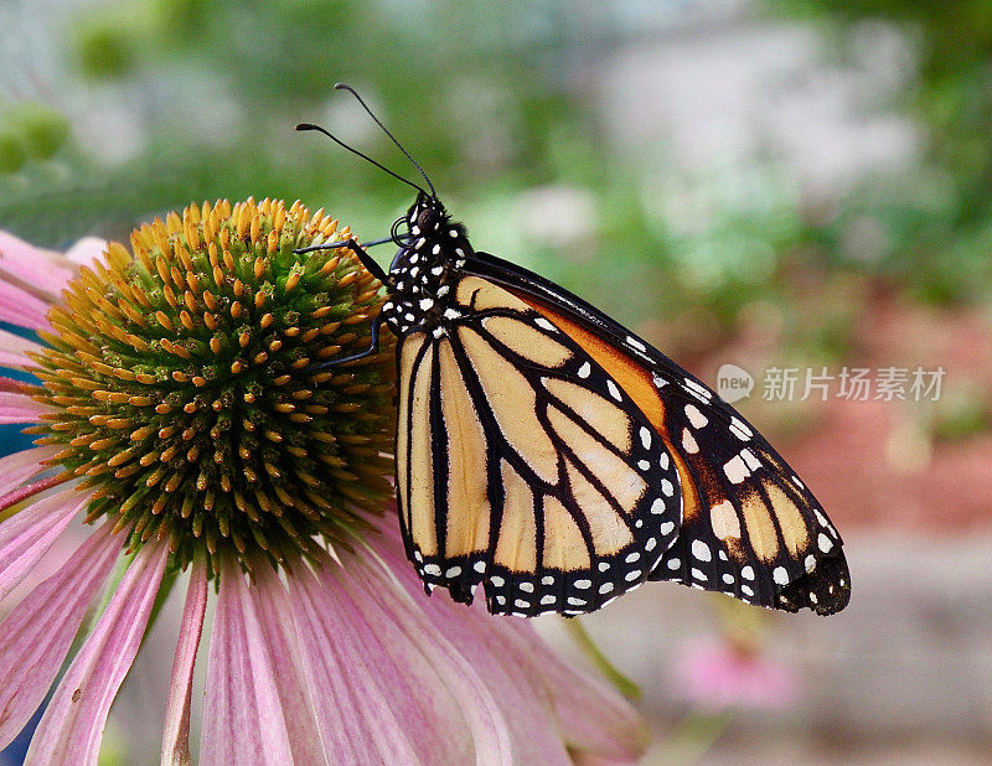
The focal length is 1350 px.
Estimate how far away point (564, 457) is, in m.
0.136
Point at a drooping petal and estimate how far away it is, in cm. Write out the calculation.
Position in the image: (528, 676)
Opposite edges: (372, 544), (635, 760)
Size in pixels = √((635 - 372)² + (760 - 544)²) = 340 px
True size ≈ 3.4 cm
Depth = focal length × true size / size in pixels = 1350 × 3.4 / 340 = 13.5 cm
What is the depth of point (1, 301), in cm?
13.6
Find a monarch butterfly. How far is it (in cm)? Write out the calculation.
Position in the image: (573, 444)
Opposite edges: (301, 250), (833, 611)
Size in pixels = √((833 - 301)² + (611 - 250)²) = 643 px
True size ≈ 6.3 cm
Depth = focal length × true size / size in pixels = 1350 × 6.3 / 643 = 13.2 cm
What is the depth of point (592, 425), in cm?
13.6
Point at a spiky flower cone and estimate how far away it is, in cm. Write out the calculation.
Position in the image: (222, 384)
Opposite edges: (155, 224), (293, 555)
Size in pixels = √((293 - 155)² + (555 - 224)²) = 359 px
True size ≈ 3.4 cm
Depth = focal length × true size / size in pixels = 1350 × 3.4 / 359 = 12.8 cm
